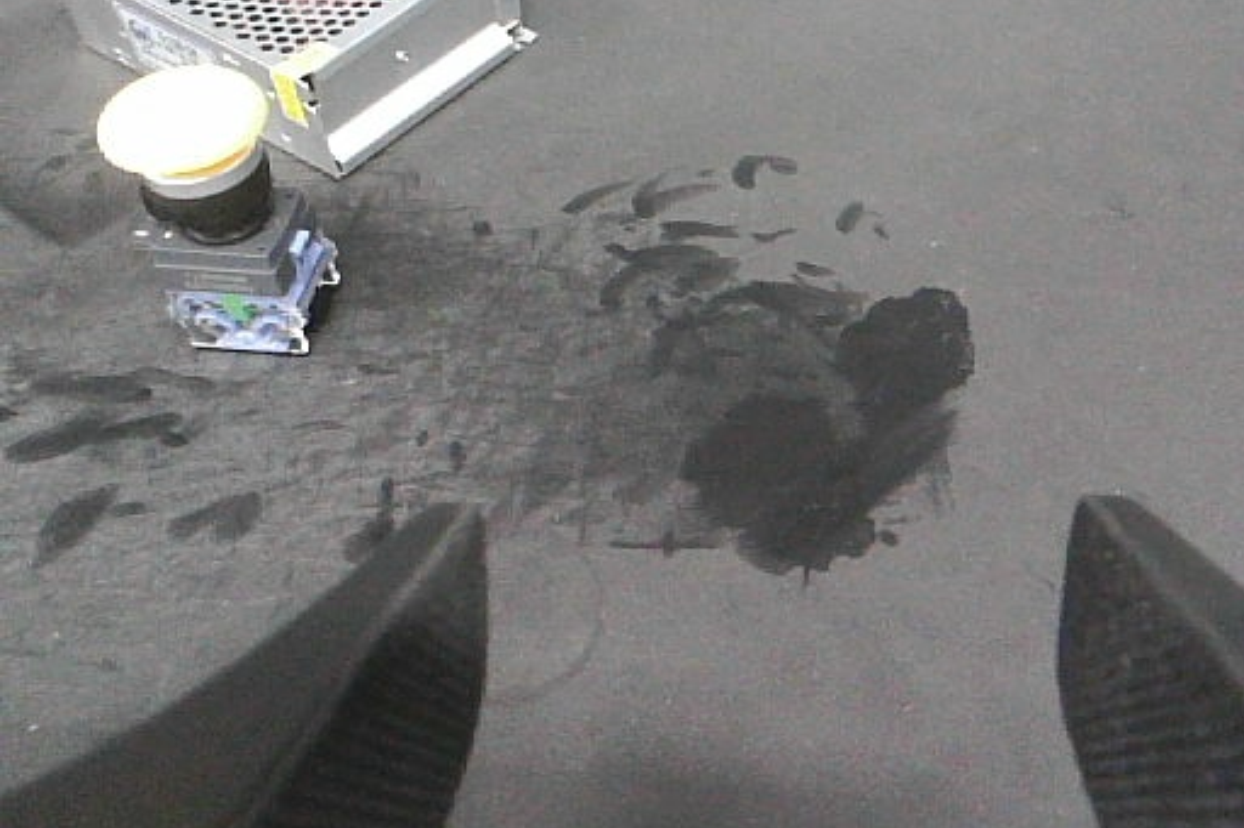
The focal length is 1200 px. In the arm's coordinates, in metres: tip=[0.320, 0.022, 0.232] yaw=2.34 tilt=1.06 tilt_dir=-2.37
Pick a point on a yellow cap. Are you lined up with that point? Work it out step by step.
Yellow cap: pixel (176, 122)
Where the gripper would land, going straight down: below the image
Error right in the image ≈ -0.143 m
Error up in the image ≈ 0.165 m
Image right, in the arm's axes = (cos(yaw), sin(yaw)) = (cos(2.34), sin(2.34)) = (-0.696, 0.718)
Image up, in the arm's axes = (-sin(yaw), cos(yaw)) = (-0.718, -0.696)
Move = error right * image right + error up * image up = -0.143 * (-0.696, 0.718) + 0.165 * (-0.718, -0.696) = (-0.019, -0.218) m
New position = tip + move = (0.320, 0.022) + (-0.019, -0.218) = (0.301, -0.196) m
Length of the move = sqrt((-0.019)^2 + (-0.218)^2) = 0.219 m
Lined up (within 0.02 m)? 0.219 >= 0.02, so no
